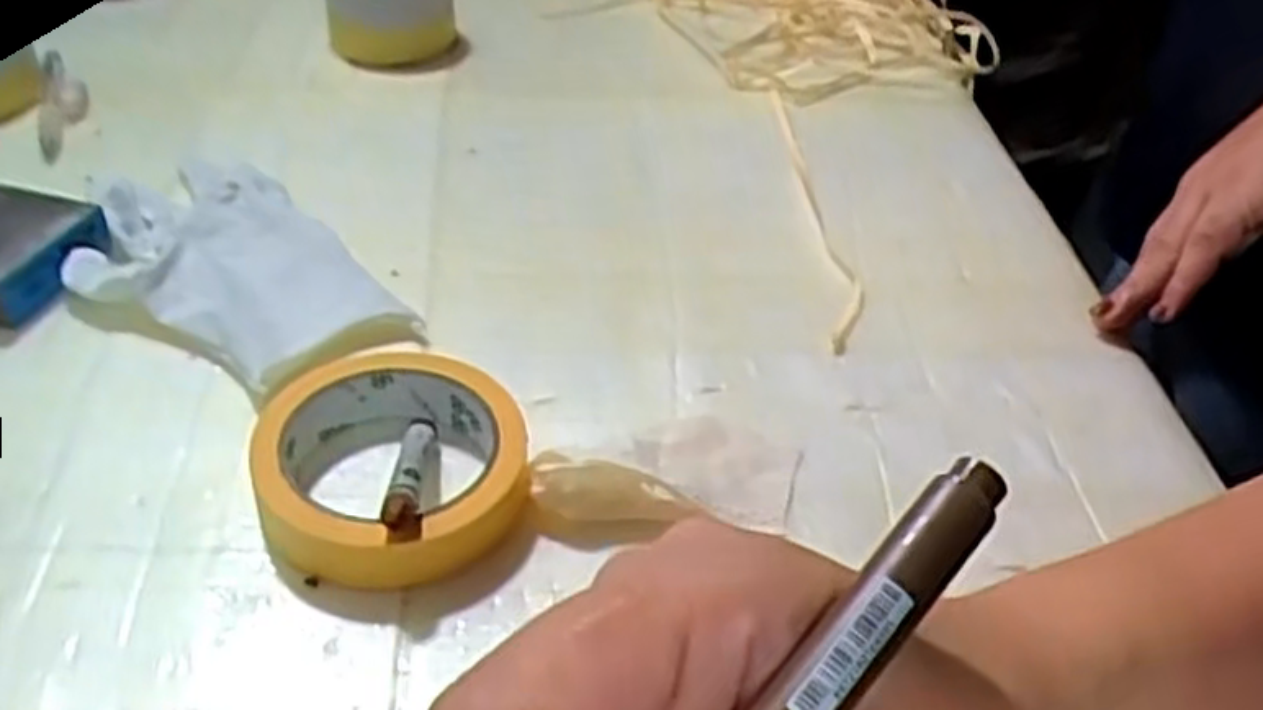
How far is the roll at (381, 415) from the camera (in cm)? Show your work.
Endpoints: (249, 467), (529, 467)
Real span ≈ 10.5 cm
Apparent span = 529 - 249 = 280 px
Focal length ≈ 1160 px
Distance = focal length × real span / apparent span = 1160 × 10.5 / 280 = 43.5 cm
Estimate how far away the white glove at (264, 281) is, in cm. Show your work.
Endpoints: (92, 178), (368, 346)
Real span ≈ 14.9 cm
Apparent span = √((368 - 92)² + (346 - 178)²) = 323 px
Distance = focal length × real span / apparent span = 1160 × 14.9 / 323 = 53.5 cm
